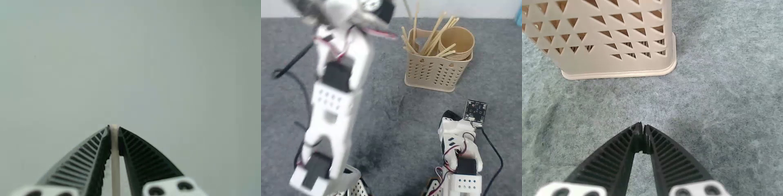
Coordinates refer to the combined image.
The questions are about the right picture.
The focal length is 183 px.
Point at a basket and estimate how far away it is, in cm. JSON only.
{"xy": [603, 41], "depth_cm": 16.9}
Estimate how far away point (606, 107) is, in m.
0.197
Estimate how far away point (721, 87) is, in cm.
19.2
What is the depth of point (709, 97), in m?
0.188
